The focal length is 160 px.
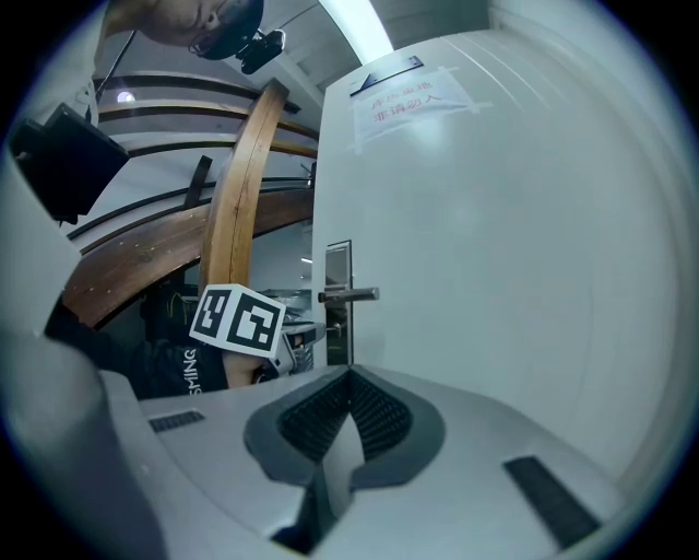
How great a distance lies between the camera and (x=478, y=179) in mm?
217

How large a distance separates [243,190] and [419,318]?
702 millimetres

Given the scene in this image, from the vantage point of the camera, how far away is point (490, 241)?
8.23 inches

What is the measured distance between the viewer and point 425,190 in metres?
0.272

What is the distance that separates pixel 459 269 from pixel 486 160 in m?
0.212

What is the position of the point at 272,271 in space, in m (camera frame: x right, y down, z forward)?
(-1.178, -0.131, 2.337)

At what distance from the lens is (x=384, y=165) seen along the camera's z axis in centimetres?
32.1

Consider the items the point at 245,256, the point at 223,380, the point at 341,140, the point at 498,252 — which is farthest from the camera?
the point at 245,256

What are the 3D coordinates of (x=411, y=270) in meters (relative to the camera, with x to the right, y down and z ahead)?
(0.107, -0.017, 0.282)

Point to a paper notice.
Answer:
(407, 101)

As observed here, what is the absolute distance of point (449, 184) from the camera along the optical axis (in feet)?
0.809

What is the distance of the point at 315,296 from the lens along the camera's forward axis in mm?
409

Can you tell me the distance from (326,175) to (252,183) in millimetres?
349

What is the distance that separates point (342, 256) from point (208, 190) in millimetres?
2036

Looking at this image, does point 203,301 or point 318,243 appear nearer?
point 203,301

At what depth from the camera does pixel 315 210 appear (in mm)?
436

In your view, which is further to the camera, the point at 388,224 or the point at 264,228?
the point at 264,228

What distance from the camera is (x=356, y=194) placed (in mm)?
359
